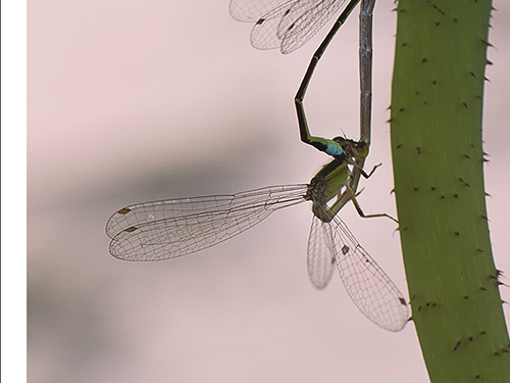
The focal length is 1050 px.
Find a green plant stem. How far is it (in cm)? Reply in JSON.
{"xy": [452, 93], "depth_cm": 8.7}
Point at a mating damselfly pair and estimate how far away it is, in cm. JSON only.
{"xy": [336, 179], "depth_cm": 9.8}
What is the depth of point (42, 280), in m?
0.109
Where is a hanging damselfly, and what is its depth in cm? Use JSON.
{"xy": [255, 207], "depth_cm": 10.5}
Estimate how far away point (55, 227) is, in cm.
11.0
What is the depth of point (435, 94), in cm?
8.7
